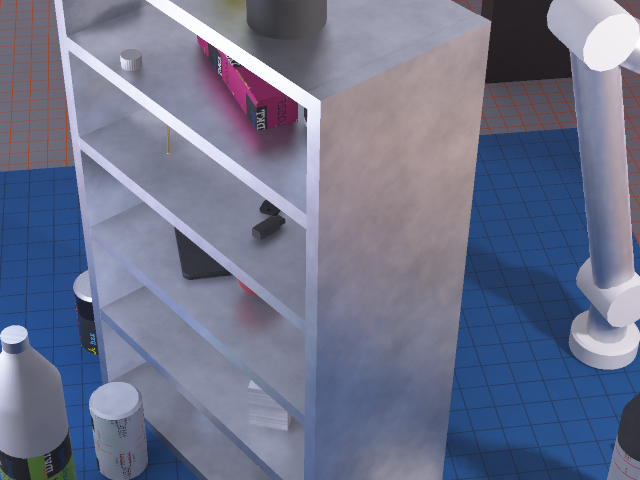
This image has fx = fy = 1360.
Query: The plug @ (267, 227) — depth?
Result: 1.46 meters.
Query: Compute the depth of the cap @ (131, 60) in camera coordinates.
Result: 1.45 meters.
Query: What's the depth to the point at (438, 204)?
Result: 1.38 meters.
Query: What distance separates the can @ (119, 430) from the camera?
Result: 1.69 meters.
Query: which one closer to camera, the point at (625, 285) or the bottle @ (32, 414)?
Result: The bottle @ (32, 414).
Query: How far away from the viewer does the point at (229, 303) sit?
Result: 1.58 meters.
Query: Is the distance from the camera to the point at (636, 250) greater than the distance to the point at (269, 286)? Reply YES or NO.
Result: YES.
Query: Say the depth of the point at (306, 407).
Result: 1.44 meters.
